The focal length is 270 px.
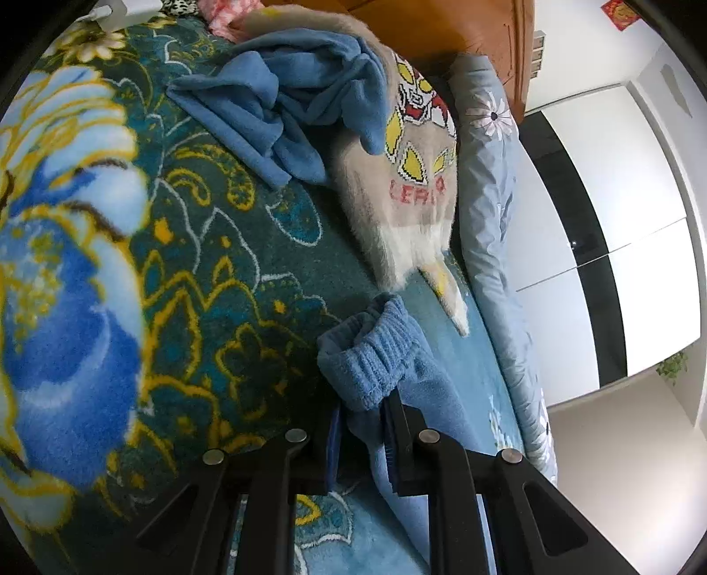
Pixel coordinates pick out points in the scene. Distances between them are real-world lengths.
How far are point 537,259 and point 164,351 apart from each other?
1.910 m

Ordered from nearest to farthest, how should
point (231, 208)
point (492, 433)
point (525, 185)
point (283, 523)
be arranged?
point (283, 523), point (231, 208), point (492, 433), point (525, 185)

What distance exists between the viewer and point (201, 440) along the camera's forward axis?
0.078m

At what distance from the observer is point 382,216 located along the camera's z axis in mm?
220

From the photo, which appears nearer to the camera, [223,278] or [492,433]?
[223,278]

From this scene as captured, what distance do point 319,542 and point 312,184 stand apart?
0.804 feet

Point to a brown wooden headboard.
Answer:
(442, 31)

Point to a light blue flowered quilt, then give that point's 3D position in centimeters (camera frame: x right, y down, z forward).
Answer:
(495, 212), at (30.1, -21.6, 51.3)

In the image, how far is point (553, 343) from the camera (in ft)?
5.169

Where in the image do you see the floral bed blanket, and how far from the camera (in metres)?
(207, 247), 0.109 metres

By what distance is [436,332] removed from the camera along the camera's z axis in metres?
0.318

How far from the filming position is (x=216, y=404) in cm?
9.0

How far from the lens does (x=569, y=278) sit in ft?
4.601

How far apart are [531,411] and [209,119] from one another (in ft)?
2.785

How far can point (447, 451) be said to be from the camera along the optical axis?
6.8 centimetres

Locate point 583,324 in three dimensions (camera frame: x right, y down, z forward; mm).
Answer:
(1591, 89, 1424)

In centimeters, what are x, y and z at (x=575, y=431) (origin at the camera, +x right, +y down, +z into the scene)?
(262.3, 143.2, 223.4)

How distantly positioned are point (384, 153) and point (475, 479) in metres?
0.285

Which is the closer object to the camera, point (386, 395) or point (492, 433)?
point (386, 395)

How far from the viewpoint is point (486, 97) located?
0.397 meters
